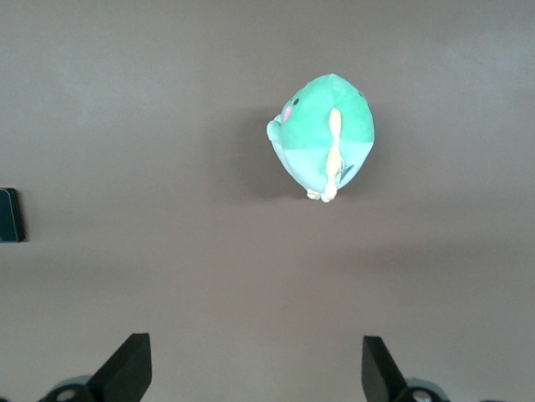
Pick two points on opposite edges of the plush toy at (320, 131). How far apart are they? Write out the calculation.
Actual size ≈ 10.4 cm
Endpoints: (290, 100), (358, 169)
Size in pixels = sqrt((358 - 290)^2 + (169 - 100)^2) = 97 px
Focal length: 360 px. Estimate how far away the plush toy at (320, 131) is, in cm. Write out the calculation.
Depth = focal length * actual size / size in pixels = 360 * 10.4 / 97 = 38.6 cm
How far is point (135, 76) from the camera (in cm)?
51.6
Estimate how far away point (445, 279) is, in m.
0.601
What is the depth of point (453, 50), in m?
0.521
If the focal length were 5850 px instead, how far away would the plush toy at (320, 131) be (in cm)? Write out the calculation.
Depth = focal length * actual size / size in pixels = 5850 * 10.4 / 97 = 627.2 cm
